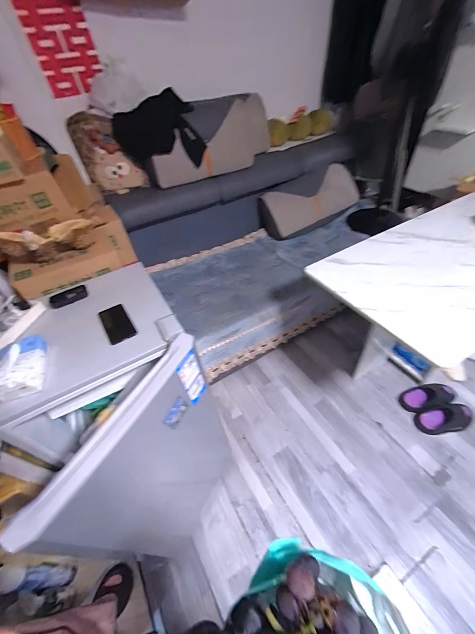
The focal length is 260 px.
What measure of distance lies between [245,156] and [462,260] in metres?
1.253

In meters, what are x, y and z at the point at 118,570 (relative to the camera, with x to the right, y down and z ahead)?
(-0.441, 0.949, 0.919)

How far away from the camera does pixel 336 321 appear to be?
1.660 m

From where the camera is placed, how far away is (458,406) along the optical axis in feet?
3.926

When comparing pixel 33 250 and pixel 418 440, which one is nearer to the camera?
pixel 33 250

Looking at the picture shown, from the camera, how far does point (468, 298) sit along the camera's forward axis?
0.829 metres

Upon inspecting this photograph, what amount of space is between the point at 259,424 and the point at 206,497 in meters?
0.396

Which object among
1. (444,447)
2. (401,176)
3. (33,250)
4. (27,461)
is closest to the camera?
(27,461)

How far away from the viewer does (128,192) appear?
1378mm

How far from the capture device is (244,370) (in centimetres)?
149.5

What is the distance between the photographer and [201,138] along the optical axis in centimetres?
131.9

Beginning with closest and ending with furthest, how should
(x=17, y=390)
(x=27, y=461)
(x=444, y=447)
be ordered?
(x=17, y=390) → (x=27, y=461) → (x=444, y=447)

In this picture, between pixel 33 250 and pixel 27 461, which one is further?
pixel 33 250

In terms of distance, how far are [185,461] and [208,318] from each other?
0.677 m

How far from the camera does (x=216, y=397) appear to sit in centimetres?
138.5

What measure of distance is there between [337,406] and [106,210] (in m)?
1.393

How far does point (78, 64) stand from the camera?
1.191m

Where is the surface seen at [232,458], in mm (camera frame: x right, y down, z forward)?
(-23, 672, 1183)

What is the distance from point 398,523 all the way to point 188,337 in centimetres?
108.6

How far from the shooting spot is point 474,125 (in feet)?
4.871

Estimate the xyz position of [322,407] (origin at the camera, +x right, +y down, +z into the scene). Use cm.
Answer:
(44.3, 47.9, 131.8)

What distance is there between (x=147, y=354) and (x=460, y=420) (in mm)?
1417

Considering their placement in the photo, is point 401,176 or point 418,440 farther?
point 401,176
